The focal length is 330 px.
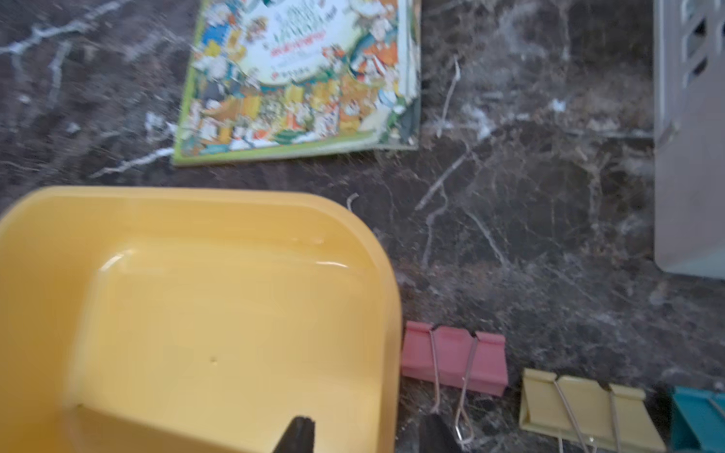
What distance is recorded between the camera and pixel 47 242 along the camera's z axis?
0.197 m

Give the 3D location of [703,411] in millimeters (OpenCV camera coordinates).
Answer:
(148, 75, 137)

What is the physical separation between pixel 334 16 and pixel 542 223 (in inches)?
7.70

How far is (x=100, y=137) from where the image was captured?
0.932ft

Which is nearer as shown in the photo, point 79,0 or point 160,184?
point 160,184

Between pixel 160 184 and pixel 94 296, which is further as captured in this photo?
pixel 160 184

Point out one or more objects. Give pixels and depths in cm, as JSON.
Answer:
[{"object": "yellow clip", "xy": [588, 421], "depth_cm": 13.8}, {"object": "pink clip", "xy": [453, 360], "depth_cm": 15.7}]

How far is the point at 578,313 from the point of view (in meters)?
0.166

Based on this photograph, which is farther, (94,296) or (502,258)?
(94,296)

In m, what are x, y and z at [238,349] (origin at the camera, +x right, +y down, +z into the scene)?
(-0.075, 0.070, 0.193)

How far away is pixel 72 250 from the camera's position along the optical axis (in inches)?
8.20

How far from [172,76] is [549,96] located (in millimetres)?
288

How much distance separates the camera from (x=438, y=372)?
156 mm

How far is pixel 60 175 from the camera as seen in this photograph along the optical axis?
28.4cm

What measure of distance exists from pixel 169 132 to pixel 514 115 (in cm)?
25.6

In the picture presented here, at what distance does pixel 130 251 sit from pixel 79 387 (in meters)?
0.090

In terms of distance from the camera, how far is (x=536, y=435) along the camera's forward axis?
0.155 metres

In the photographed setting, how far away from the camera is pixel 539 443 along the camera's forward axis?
15.4cm
